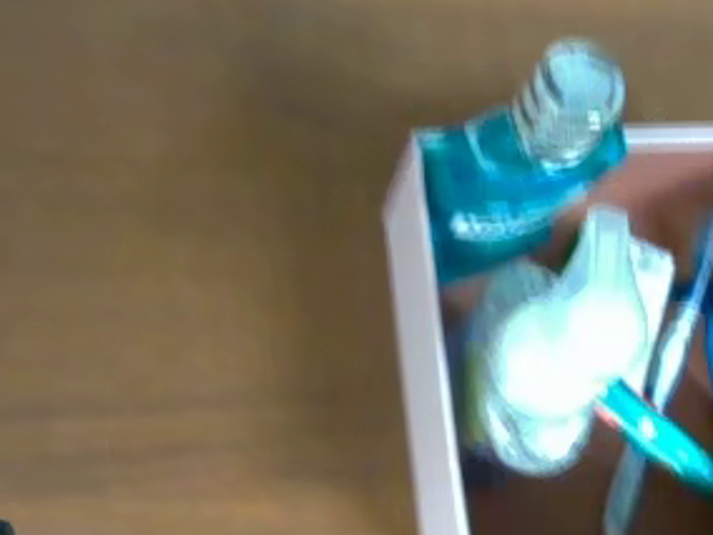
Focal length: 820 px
distance from camera to the teal bottle at (541, 146)? [centimetres]
=> 29.5 cm
How far back from the lens is the spot at pixel (525, 307)? [centimetres]
=> 30.0 cm
Find the depth of the spot at pixel (390, 244). [centimetres]
=> 43.1 cm
What's the depth of the spot at pixel (586, 486) in this frame? [centimetres]
=> 40.2 cm
Tell me how far into the scene the spot at pixel (495, 322) sits, measured from the camera. [centimetres]
=> 31.5 cm
Please give distance of the spot at pixel (586, 486) from the teal bottle at (541, 146). [centimetres]
=> 19.4 cm
